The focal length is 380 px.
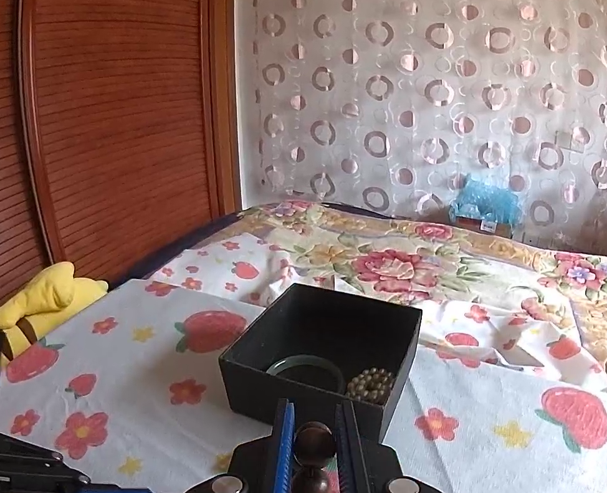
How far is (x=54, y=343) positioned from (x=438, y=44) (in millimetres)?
2048

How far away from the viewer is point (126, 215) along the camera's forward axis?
1.07 meters

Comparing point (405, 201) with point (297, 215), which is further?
point (405, 201)

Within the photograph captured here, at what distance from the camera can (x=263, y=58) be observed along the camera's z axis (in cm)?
214.9

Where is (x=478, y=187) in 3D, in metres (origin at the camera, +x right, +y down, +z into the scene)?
(0.931, -0.347, 1.915)

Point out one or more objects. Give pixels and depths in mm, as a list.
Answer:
- open black box [316,389]: 237 mm

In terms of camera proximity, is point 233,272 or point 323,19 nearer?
point 233,272

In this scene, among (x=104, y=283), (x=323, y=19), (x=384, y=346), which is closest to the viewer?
(x=384, y=346)

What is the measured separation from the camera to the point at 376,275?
110.4 cm

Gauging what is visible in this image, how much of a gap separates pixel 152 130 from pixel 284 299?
988mm

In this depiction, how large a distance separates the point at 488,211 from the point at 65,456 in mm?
2014

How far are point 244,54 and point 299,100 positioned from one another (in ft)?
1.60

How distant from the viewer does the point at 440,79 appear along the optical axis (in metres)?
1.80

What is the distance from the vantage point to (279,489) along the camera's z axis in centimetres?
7.1

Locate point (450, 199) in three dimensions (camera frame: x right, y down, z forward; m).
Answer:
(0.803, -0.281, 2.017)

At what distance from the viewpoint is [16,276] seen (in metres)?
0.77

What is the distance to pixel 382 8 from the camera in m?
1.77

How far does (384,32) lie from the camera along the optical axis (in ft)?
5.96
